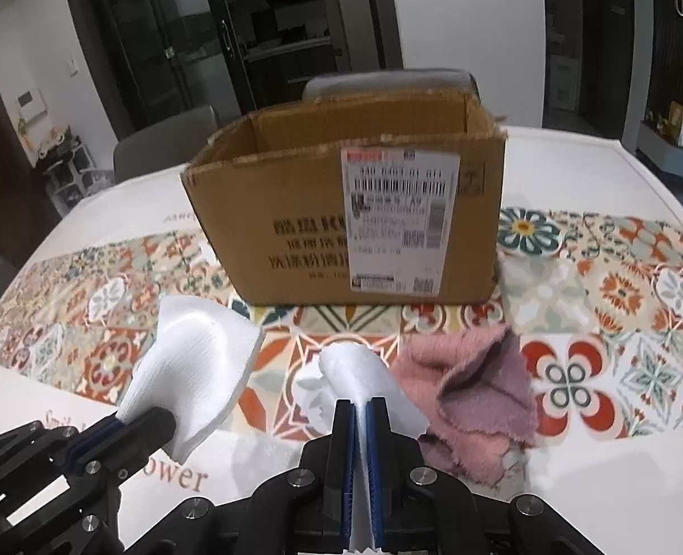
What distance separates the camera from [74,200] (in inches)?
63.87

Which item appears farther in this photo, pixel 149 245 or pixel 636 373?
pixel 149 245

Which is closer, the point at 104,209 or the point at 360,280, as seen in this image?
the point at 360,280

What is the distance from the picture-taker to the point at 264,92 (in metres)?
3.08

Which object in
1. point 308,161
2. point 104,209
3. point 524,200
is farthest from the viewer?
point 104,209

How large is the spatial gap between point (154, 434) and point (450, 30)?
4.755ft

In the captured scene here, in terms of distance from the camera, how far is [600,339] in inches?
9.00

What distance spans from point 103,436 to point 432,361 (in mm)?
192

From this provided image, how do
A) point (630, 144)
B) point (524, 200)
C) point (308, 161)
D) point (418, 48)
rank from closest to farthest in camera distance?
1. point (308, 161)
2. point (524, 200)
3. point (418, 48)
4. point (630, 144)

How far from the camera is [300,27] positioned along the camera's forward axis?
2808 millimetres

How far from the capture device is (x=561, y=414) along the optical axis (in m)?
0.20

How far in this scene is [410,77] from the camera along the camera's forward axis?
1.943ft

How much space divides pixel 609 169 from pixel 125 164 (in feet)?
3.57

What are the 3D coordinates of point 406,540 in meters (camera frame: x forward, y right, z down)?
(0.056, 0.013, 0.054)

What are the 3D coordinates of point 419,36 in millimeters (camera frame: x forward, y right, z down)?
(1075, 282, -942)

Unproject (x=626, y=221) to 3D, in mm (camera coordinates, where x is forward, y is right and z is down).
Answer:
(329, 361, -86)

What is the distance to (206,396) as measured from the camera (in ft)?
0.45

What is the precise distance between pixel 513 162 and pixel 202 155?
42.8 centimetres

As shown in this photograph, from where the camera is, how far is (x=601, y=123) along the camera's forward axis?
7.127 feet

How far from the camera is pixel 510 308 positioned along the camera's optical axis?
0.27 m

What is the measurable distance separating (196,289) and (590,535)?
0.43 metres

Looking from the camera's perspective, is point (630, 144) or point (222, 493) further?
point (630, 144)

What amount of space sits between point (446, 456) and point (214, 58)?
3505 mm
